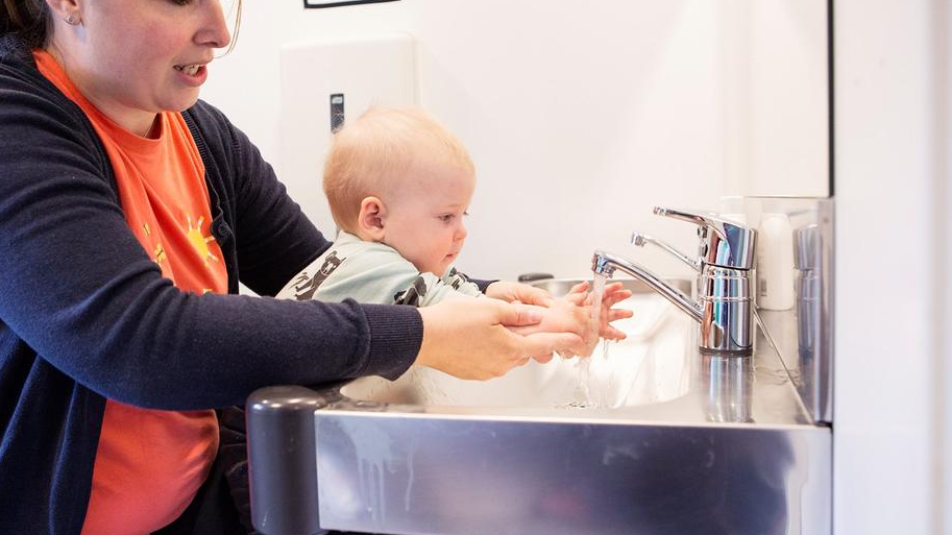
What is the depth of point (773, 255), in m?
1.013
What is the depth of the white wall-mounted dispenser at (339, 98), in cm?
172.2
